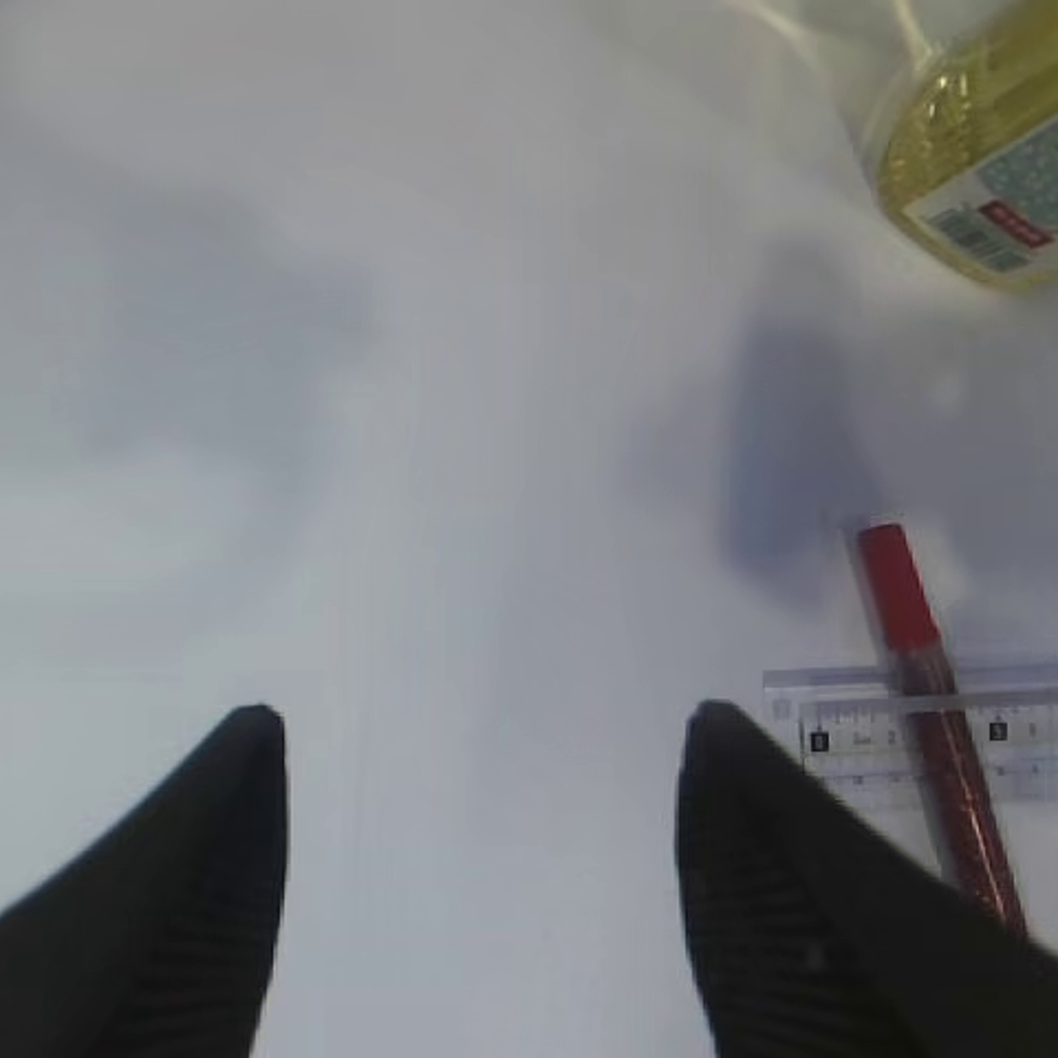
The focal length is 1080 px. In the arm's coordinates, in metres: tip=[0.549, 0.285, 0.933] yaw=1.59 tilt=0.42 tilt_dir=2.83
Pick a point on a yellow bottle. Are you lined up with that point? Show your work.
Yellow bottle: pixel (1026, 164)
Where the gripper would land: (387, 632)
Error right in the picture ≈ 0.141 m
Error up in the picture ≈ 0.112 m
Picture right, in the arm's axes = (cos(yaw), sin(yaw)) = (cos(1.59), sin(1.59)) = (-0.019, 1.000)
Picture up, in the arm's axes = (-sin(yaw), cos(yaw)) = (-1.000, -0.019)
Move = error right · picture right + error up · picture up = 0.141 · (-0.019, 1.000) + 0.112 · (-1.000, -0.019) = (-0.115, 0.139) m
Target = tip + move = (0.549, 0.285) + (-0.115, 0.139) = (0.434, 0.424) m
Length of the move = √((-0.115)² + 0.139²) = 0.180 m
Lined up (within 0.02 m)? 0.180 ≥ 0.02, so no
